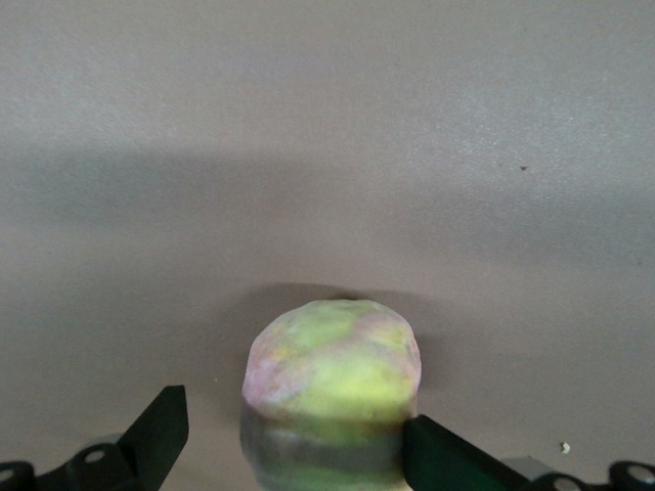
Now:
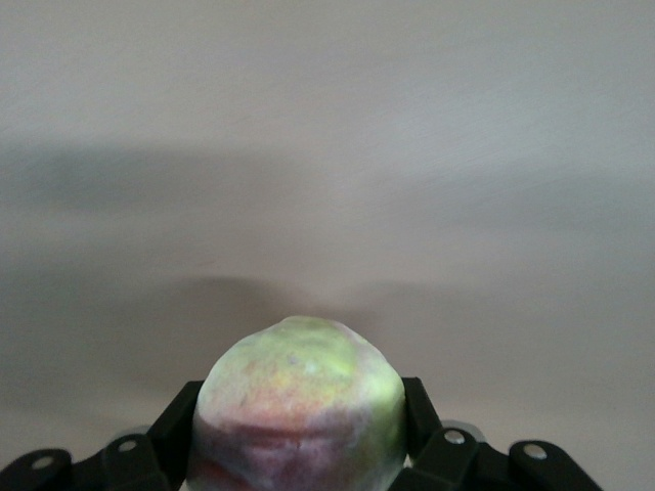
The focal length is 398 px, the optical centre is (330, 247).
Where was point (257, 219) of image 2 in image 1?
[611, 111]
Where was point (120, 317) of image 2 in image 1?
[419, 231]
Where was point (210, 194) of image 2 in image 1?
[558, 76]
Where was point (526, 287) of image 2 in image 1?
out of view
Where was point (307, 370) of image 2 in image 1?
moved
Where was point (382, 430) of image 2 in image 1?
moved
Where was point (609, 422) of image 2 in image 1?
out of view
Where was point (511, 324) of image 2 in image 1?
out of view
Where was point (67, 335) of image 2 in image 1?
[353, 249]
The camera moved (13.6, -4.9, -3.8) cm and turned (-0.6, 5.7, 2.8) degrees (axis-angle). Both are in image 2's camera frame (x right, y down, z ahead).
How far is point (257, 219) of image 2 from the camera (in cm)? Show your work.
Match in image 1: (611, 111)
Lens distortion: small
With the camera's turn undone = (611, 111) rotated by (0.6, -5.7, -2.8) degrees = (550, 103)
Disparity in x = 550 − 257 = 293 px
Pixels from centre = 550 − 330 = 220 px
Depth = (focal length × move right − pixels from centre × move ahead) / disparity = (398 × 13.6 − 220 × (-3.8)) / 293 = (5412.8 − (-836)) / 293 = 6248.8 / 293 = 21.3 cm
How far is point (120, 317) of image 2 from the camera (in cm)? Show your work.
Match in image 1: (419, 231)
Lens distortion: small
With the camera's turn undone = (419, 231) rotated by (0.6, -5.7, -2.8) degrees = (377, 224)
Disparity in x = 377 − 120 = 257 px
Pixels from centre = 377 − 330 = 47 px
Depth = (focal length × move right − pixels from centre × move ahead) / disparity = (398 × 13.6 − 47 × (-3.8)) / 257 = (5412.8 − (-178.6)) / 257 = 5591.4 / 257 = 21.8 cm
